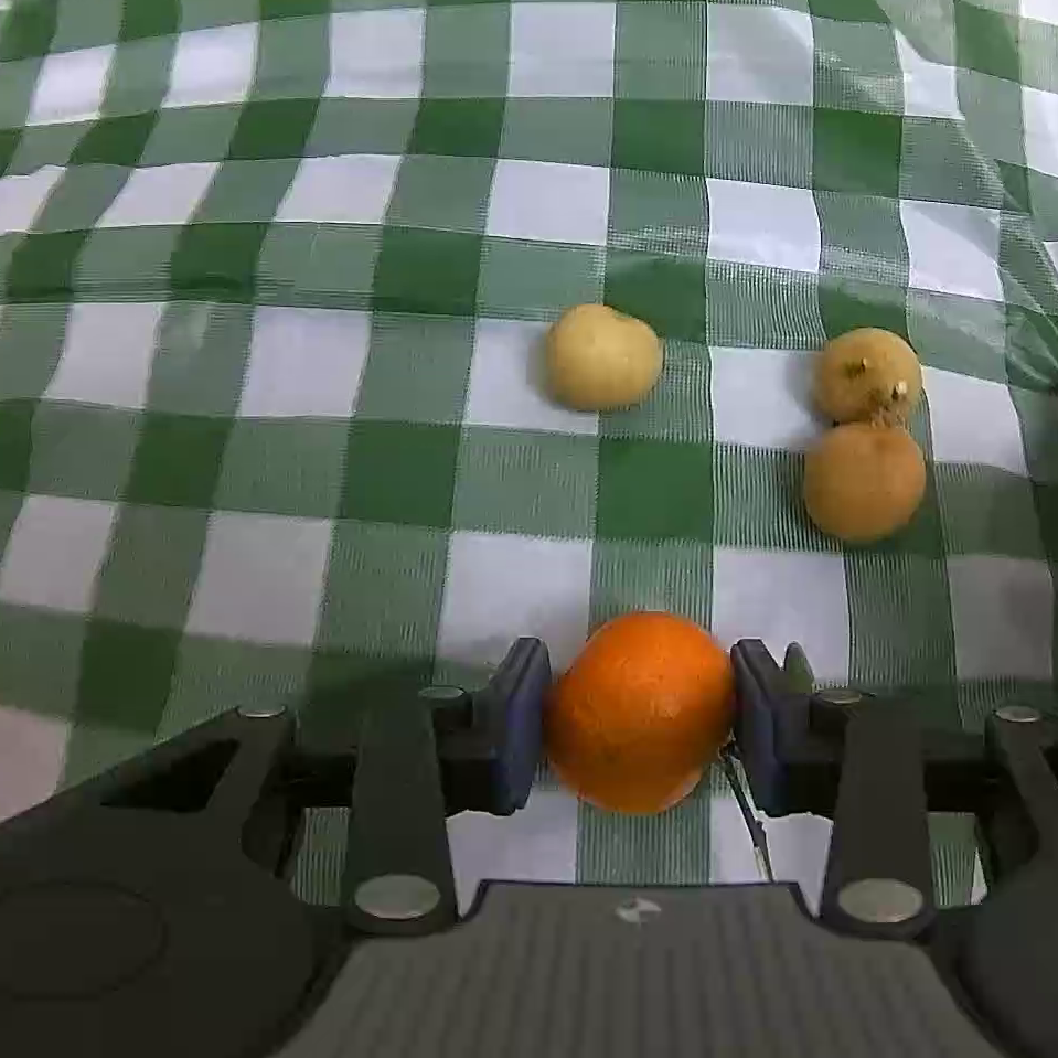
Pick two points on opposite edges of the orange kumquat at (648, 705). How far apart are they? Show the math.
Actual size: about 3.5 cm
Edge pixels: (573, 793), (709, 634)
Size in pixels = sqrt((709 - 573)^2 + (793 - 634)^2) = 209 px
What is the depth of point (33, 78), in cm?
22.2
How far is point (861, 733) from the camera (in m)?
0.09
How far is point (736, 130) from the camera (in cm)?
23.6
